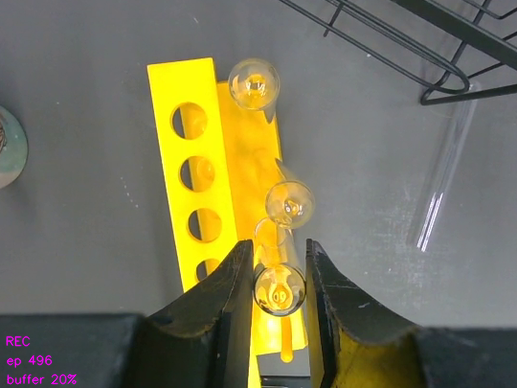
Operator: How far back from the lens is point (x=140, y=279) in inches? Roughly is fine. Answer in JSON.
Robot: {"value_in": 13}
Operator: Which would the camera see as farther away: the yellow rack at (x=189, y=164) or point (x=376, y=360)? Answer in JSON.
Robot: {"value": "yellow rack at (x=189, y=164)"}
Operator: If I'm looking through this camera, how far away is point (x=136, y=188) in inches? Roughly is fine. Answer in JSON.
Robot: {"value_in": 13}
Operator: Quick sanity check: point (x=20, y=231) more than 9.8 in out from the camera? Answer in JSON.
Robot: {"value": true}
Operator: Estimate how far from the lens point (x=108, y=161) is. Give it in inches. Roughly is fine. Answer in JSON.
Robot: {"value_in": 12}
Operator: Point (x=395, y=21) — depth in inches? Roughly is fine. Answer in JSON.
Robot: {"value_in": 12}
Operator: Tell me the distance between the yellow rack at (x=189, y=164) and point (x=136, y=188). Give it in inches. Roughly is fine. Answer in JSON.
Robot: {"value_in": 4}
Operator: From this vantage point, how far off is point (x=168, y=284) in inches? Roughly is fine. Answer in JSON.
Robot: {"value_in": 13}
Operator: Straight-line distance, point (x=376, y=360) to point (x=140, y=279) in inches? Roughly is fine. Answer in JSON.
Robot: {"value_in": 12}
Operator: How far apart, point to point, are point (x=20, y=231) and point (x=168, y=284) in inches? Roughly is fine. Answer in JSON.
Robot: {"value_in": 5}
